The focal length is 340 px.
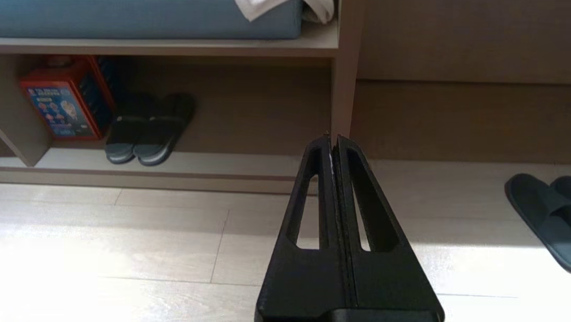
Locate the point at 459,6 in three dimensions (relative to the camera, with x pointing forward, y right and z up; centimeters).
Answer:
(101.6, 53.1, 47.0)

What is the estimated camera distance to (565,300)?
0.689 m

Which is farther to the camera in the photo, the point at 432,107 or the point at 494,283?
the point at 432,107

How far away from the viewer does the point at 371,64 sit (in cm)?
118.7

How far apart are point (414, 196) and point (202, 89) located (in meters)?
0.726

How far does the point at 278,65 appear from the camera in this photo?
117.7 centimetres

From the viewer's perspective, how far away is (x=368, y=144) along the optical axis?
1013mm

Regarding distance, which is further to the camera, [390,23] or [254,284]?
[390,23]

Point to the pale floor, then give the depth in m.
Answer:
[95,242], 0.852 m

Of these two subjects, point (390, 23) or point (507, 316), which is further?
point (390, 23)

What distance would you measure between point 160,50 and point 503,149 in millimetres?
947

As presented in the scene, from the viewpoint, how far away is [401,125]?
1067 millimetres

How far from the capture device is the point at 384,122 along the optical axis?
3.540ft

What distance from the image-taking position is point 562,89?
44.79 inches

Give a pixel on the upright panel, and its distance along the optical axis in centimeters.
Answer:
[344,73], 63.6 centimeters

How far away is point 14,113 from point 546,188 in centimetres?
133.0

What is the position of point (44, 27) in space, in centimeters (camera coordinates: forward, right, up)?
(64.6, -44.3, 24.5)

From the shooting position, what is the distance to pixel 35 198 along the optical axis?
0.952 m

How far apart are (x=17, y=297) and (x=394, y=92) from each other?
1.169 meters
